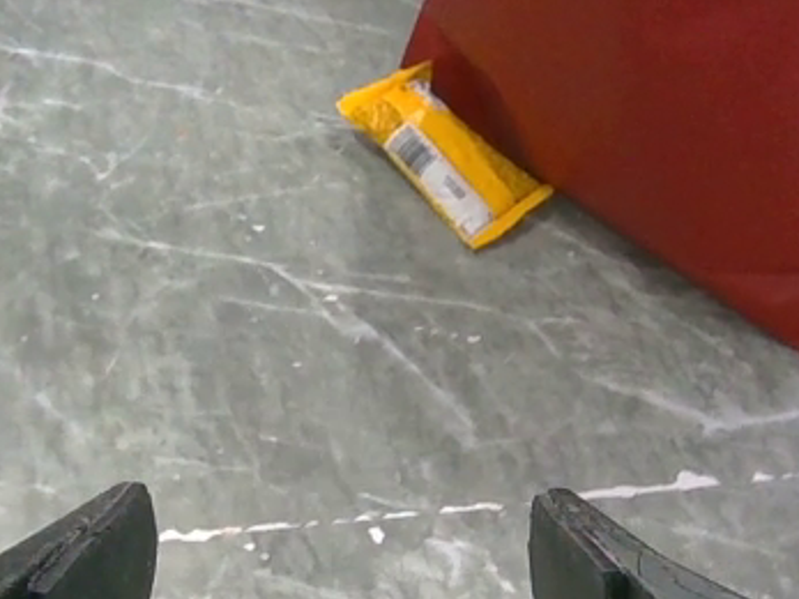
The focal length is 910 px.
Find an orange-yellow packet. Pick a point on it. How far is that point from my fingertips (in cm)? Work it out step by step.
Where the fingertips would meet: at (357, 497), depth: about 14.9 cm
Orange-yellow packet: at (468, 183), depth: about 53.6 cm
Forward = object depth - fingertip depth = 53.6 - 14.9 = 38.7 cm
Right of the fingertips: about 5.8 cm
Down from the fingertips: about -14.2 cm
Total distance = sqrt(forward^2 + right^2 + down^2) = sqrt(38.7^2 + 5.8^2 + (-14.2)^2) = 41.6 cm
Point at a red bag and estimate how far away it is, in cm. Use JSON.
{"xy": [724, 56], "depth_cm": 38.5}
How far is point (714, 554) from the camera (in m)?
0.44
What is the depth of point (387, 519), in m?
0.44
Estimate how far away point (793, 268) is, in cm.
46.7
